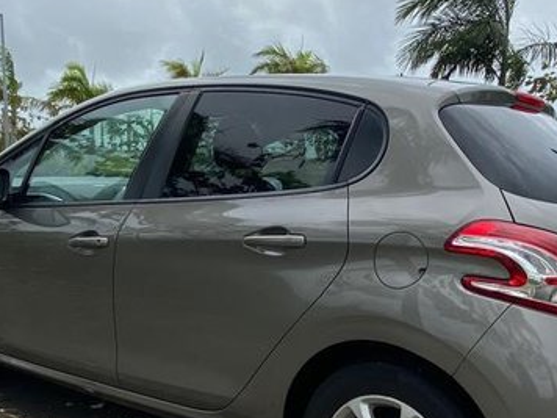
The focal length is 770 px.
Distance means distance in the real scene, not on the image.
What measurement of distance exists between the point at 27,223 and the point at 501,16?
40.5ft

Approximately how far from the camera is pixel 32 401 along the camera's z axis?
419 cm

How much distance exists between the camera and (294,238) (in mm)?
2648

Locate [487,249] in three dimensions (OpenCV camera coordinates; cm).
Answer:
(63, 12, 227)

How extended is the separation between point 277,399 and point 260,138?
100cm

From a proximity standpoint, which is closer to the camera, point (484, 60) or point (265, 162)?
point (265, 162)

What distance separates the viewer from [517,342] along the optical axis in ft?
7.11

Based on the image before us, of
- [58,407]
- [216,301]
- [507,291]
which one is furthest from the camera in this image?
[58,407]

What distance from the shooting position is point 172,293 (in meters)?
3.01

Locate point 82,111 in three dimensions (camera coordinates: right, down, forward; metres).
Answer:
(-0.94, -0.46, 3.77)

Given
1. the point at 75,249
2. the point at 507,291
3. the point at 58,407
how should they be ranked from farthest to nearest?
the point at 58,407 > the point at 75,249 > the point at 507,291

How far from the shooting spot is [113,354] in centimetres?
329

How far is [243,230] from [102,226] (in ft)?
2.64

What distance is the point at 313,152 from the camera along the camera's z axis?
2.82m

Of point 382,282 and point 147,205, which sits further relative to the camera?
point 147,205

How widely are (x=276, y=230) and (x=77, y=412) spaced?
77.4 inches

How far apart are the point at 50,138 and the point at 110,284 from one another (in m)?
0.96

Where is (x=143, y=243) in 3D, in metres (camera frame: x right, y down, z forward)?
(-0.54, 0.14, 3.12)

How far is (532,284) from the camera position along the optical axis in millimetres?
2208

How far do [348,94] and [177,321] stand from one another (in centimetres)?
109

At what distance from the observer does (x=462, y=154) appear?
251 centimetres

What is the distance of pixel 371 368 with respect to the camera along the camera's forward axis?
7.99 feet

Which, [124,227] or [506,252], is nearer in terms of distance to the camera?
[506,252]
